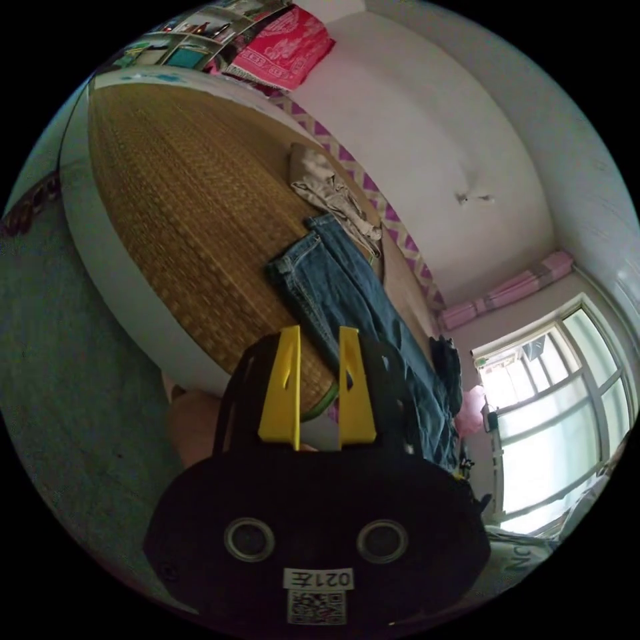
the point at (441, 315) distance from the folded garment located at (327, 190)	2797 mm
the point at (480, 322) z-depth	2191 mm
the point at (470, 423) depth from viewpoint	1381 mm
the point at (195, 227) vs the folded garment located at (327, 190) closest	The point at (195, 227)
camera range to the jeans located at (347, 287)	436 mm
